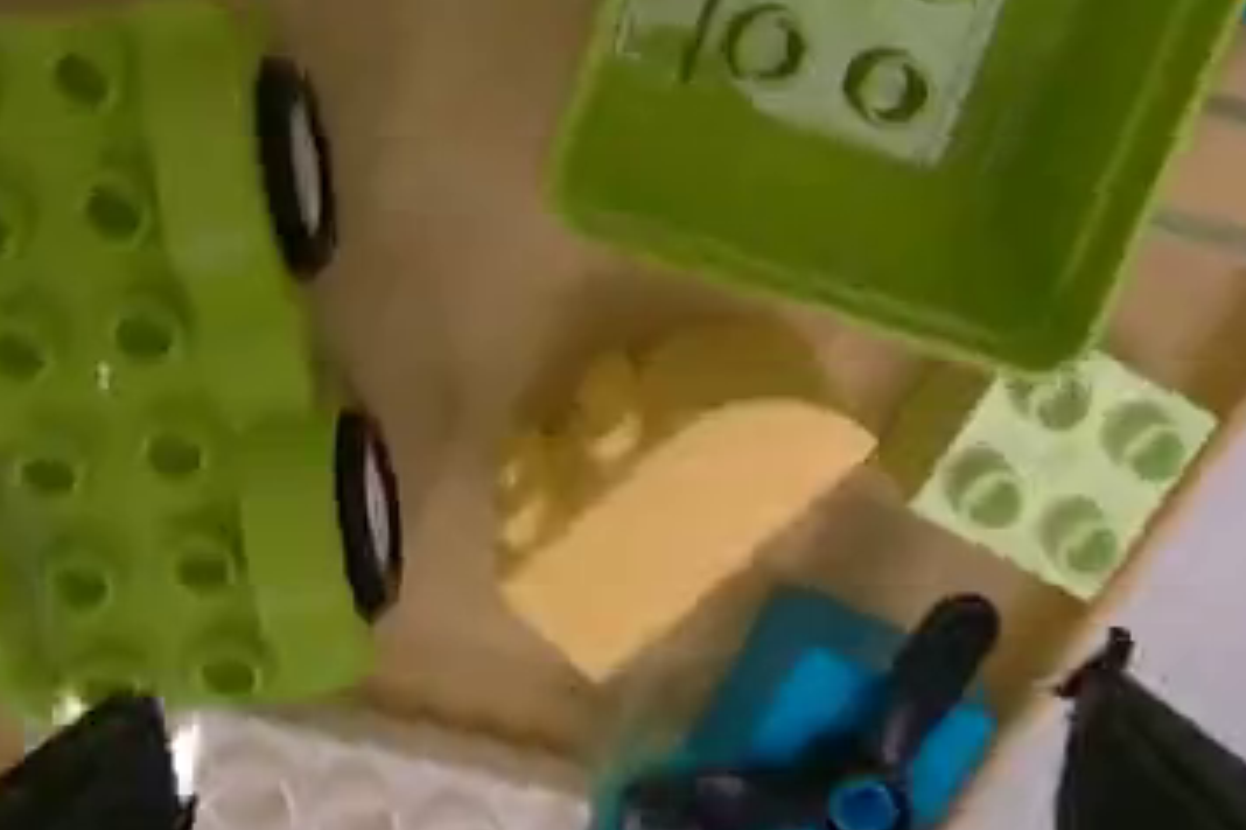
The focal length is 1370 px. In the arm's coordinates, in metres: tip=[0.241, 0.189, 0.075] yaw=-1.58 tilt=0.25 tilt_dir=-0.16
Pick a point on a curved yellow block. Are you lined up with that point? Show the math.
Curved yellow block: at (691, 450)
Where the gripper would land: (593, 389)
Error right in the picture ≈ 0.012 m
Error up in the picture ≈ -0.004 m
Picture right, in the arm's axes = (cos(yaw), sin(yaw)) = (cos(-1.58), sin(-1.58)) = (-0.009, -1.000)
Picture up, in the arm's axes = (-sin(yaw), cos(yaw)) = (1.000, -0.009)
Move = error right × picture right + error up × picture up = 0.012 × (-0.009, -1.000) + (-0.004) × (1.000, -0.009) = (-0.004, -0.012) m
Target = tip + move = (0.241, 0.189) + (-0.004, -0.012) = (0.237, 0.177) m
Distance to move = √((-0.004)² + (-0.012)²) = 0.013 m
Lined up (within 0.02 m)? 0.013 < 0.02, so yes
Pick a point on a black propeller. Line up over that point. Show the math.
Black propeller: at (845, 793)
Where the gripper would land: (593, 389)
Error right in the picture ≈ 0.035 m
Error up in the picture ≈ -0.058 m
Picture right, in the arm's axes = (cos(yaw), sin(yaw)) = (cos(-1.58), sin(-1.58)) = (-0.009, -1.000)
Picture up, in the arm's axes = (-sin(yaw), cos(yaw)) = (1.000, -0.009)
Move = error right × picture right + error up × picture up = 0.035 × (-0.009, -1.000) + (-0.058) × (1.000, -0.009) = (-0.058, -0.034) m
Target = tip + move = (0.241, 0.189) + (-0.058, -0.034) = (0.183, 0.155) m
Distance to move = √((-0.058)² + (-0.034)²) = 0.067 m
Already lined up (within 0.02 m)? 0.067 ≥ 0.02, so no
